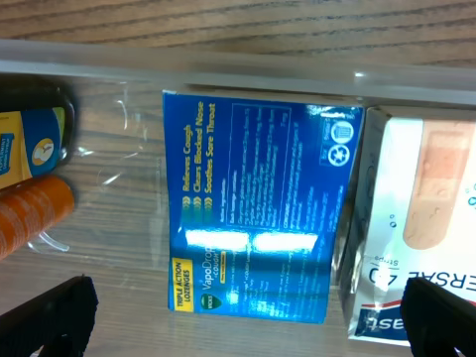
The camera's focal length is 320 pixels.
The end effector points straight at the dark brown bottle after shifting 9.8 centimeters left and 4.1 centimeters up.
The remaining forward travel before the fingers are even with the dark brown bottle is 5.5 centimeters.
